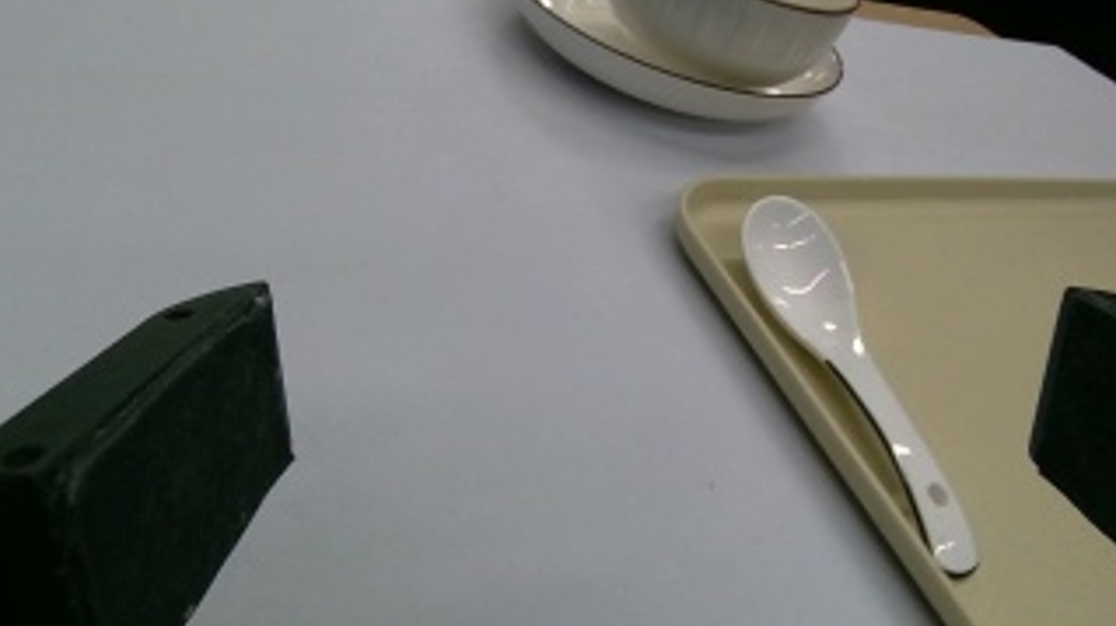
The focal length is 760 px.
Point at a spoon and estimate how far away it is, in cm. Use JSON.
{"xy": [844, 351], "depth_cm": 24.1}
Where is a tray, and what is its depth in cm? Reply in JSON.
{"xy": [1065, 246], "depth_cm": 37.5}
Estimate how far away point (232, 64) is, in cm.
28.4
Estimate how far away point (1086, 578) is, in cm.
21.6
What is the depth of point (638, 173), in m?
0.312
